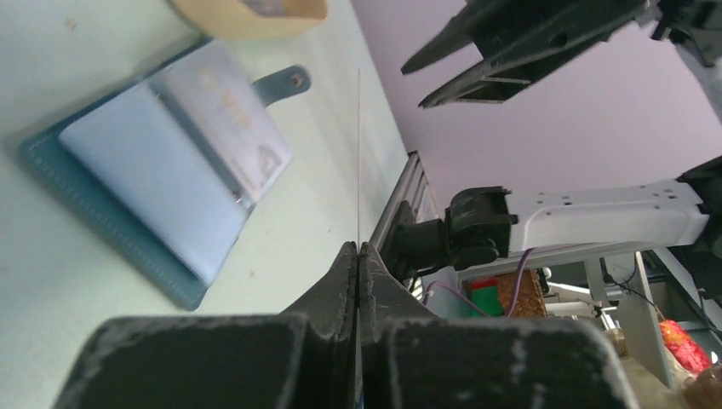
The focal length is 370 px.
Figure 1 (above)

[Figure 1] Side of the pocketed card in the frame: left.
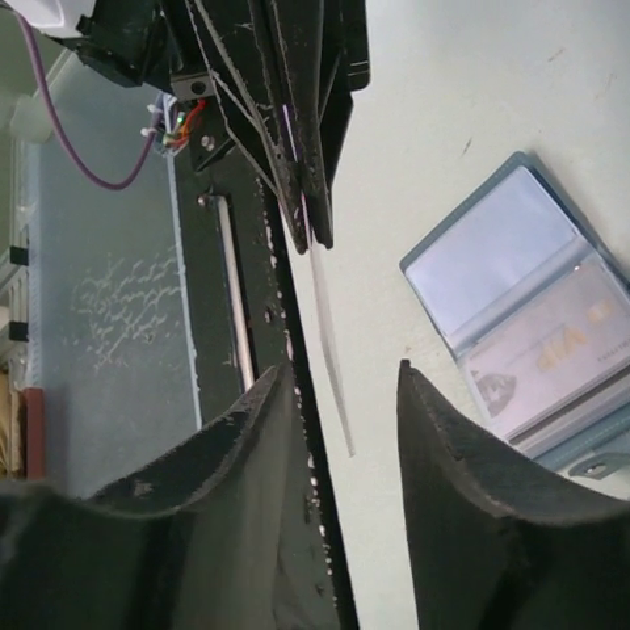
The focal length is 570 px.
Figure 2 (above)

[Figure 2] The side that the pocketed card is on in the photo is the right.
